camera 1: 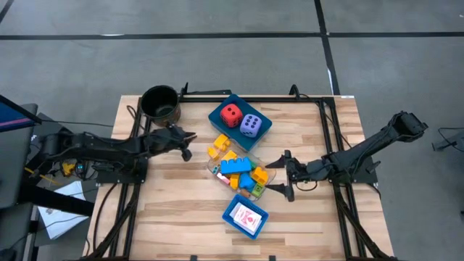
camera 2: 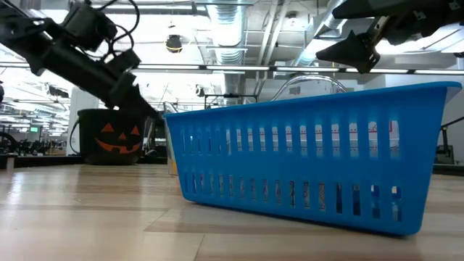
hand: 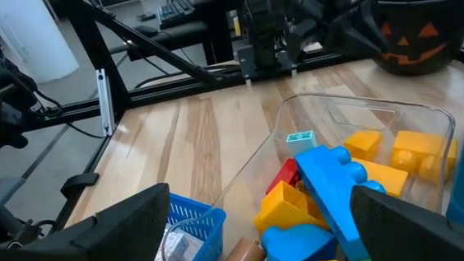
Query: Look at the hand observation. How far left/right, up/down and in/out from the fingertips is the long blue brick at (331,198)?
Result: 77 millimetres right; 73 millimetres down; 120 millimetres forward
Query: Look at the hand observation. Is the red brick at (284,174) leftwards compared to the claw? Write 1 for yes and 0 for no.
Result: 0
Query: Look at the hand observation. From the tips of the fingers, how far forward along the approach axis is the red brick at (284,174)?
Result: 194 millimetres
